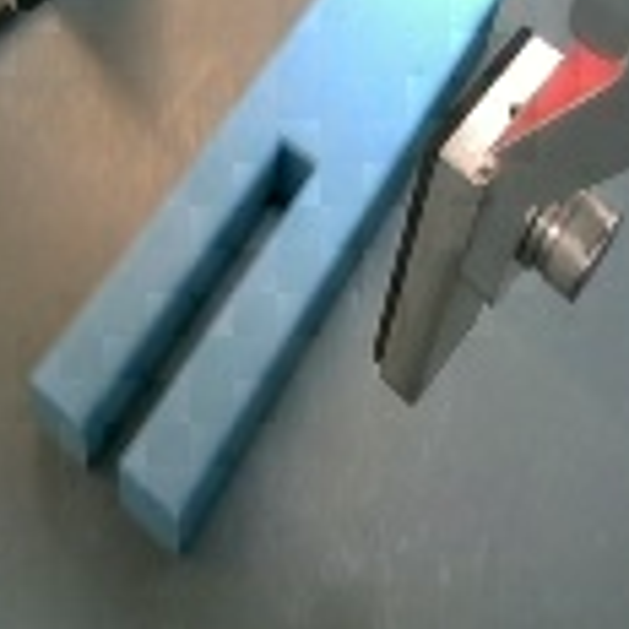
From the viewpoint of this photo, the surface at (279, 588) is 17.6 centimeters away.
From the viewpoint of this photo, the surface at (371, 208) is 20.5 centimeters away.
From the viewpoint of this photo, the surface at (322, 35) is 22.5 centimeters away.
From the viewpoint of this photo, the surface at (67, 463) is 18.0 centimeters away.
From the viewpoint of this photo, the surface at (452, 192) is 11.2 centimeters away.
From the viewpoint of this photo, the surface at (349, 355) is 20.2 centimeters away.
